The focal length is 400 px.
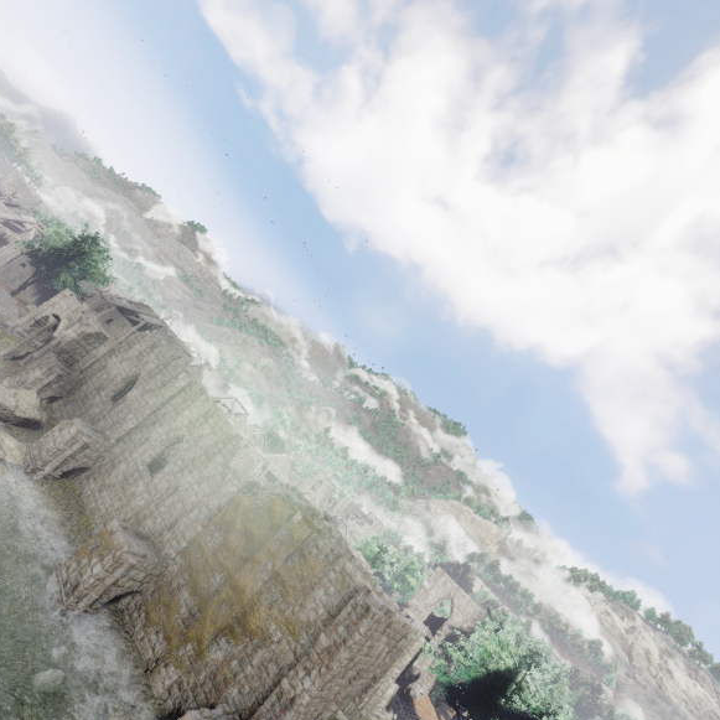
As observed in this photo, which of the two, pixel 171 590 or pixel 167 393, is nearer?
pixel 171 590

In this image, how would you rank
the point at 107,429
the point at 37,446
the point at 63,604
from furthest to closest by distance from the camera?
1. the point at 107,429
2. the point at 37,446
3. the point at 63,604

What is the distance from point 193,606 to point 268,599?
3.87 meters

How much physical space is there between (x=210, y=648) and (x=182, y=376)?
17.3 m

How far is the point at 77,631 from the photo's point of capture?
17701mm

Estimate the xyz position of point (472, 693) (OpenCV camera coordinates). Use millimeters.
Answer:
(7774, 23133, 28534)

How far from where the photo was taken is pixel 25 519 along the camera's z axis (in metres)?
20.7

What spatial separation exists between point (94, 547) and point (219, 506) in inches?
231

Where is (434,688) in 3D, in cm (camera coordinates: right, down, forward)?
(813, 3630, 4534)

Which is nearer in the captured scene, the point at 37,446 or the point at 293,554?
the point at 293,554

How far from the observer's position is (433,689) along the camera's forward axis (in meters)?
44.8

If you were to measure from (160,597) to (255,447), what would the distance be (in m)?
56.8

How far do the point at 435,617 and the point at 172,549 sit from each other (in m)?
37.7

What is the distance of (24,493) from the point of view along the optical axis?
871 inches

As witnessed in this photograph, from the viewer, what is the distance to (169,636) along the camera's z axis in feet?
62.0

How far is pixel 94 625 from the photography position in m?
18.5

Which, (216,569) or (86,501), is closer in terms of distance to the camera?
(216,569)

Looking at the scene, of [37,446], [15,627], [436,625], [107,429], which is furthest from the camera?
[436,625]

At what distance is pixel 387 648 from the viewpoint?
2341cm

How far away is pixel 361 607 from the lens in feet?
58.1

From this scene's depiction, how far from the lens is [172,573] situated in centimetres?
2076

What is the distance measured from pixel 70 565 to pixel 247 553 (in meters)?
8.12

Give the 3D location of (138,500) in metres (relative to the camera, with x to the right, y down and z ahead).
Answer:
(-13.42, 8.42, 23.91)
